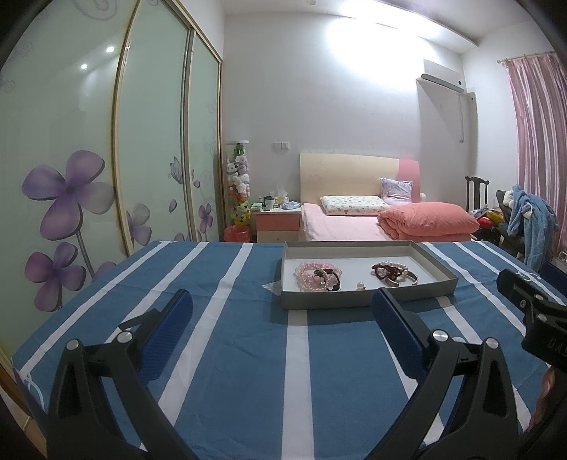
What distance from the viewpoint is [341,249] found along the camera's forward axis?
491 mm

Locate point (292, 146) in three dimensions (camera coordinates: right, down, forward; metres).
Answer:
(0.101, -0.932, 2.271)

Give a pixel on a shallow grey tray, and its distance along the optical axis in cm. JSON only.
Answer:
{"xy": [354, 300], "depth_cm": 30.5}

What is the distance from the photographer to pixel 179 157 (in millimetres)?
1422

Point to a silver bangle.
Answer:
(414, 277)

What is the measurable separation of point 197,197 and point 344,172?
154.5 cm

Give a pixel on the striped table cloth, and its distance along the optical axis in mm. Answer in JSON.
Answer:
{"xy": [230, 354], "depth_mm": 229}

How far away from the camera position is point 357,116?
214.0 cm

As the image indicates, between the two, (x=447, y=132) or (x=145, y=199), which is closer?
(x=145, y=199)

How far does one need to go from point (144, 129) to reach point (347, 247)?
1.198 m

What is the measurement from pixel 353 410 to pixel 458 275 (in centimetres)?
38.8

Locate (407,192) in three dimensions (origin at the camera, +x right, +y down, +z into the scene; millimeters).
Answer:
(1425, -444, 2182)

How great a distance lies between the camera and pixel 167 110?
1151 mm

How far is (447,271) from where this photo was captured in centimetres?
33.3

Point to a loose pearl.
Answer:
[361,285]

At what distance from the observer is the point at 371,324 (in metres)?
0.272

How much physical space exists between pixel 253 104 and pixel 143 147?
156.9 cm

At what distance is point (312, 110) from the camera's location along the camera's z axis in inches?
84.23

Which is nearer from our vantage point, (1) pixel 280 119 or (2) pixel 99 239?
(2) pixel 99 239

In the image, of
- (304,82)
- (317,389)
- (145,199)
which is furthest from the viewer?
(304,82)

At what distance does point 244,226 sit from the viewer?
2.266 metres
